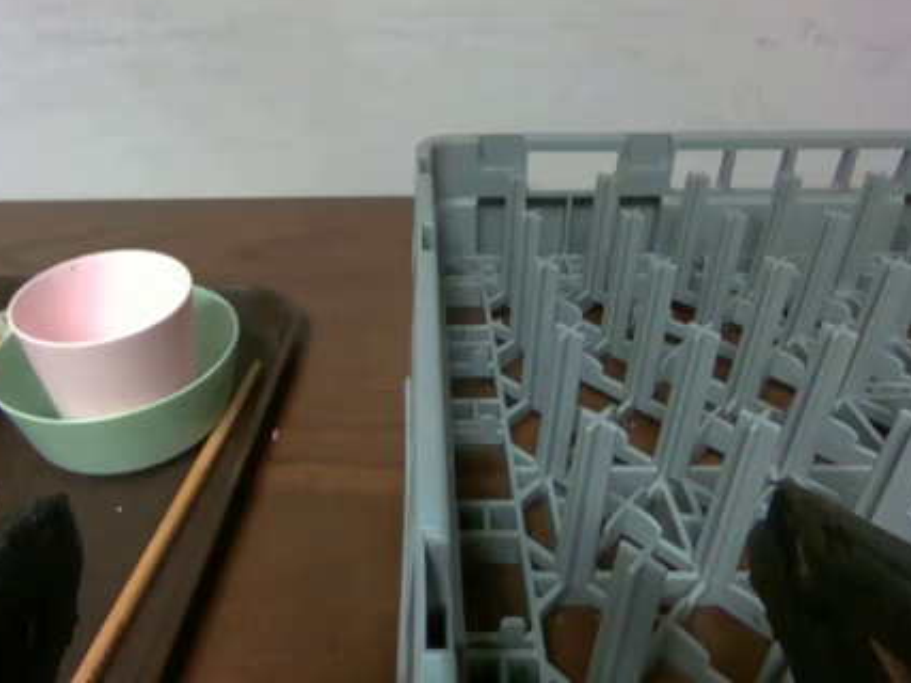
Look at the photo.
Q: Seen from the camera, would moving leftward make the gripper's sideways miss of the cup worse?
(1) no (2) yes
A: 1
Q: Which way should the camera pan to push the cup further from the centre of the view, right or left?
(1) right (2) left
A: 1
